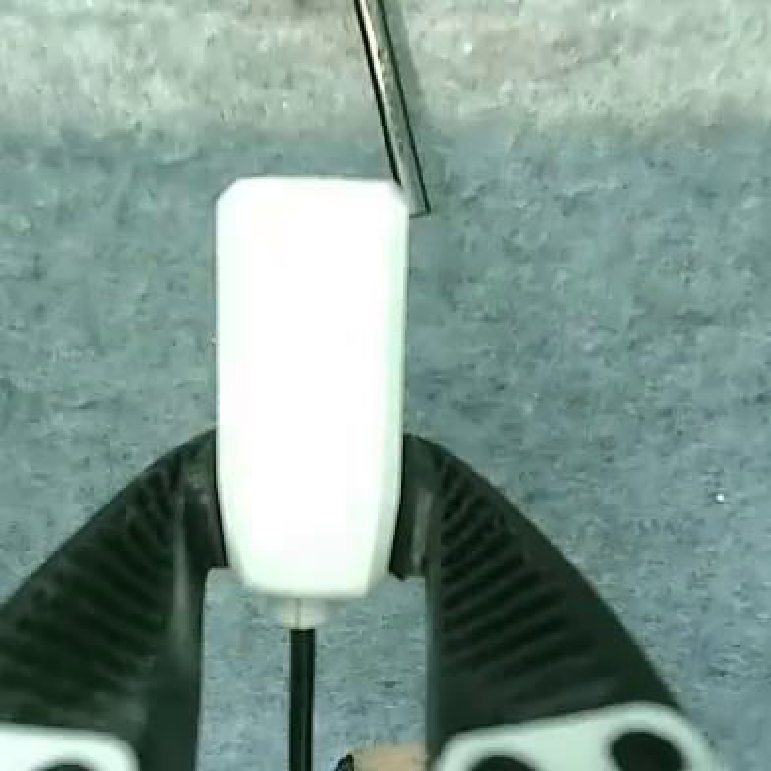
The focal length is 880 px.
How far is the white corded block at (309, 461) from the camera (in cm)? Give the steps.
True size ~ 5.9 cm
Endpoints: (307, 626), (313, 178)
Size in pixels = sqrt((313 - 307)**2 + (626 - 178)**2) = 448 px
Depth = focal length * true size / size in pixels = 880 * 5.9 / 448 = 11.6 cm
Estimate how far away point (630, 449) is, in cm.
21.4
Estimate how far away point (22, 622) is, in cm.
8.8
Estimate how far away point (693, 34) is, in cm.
17.7
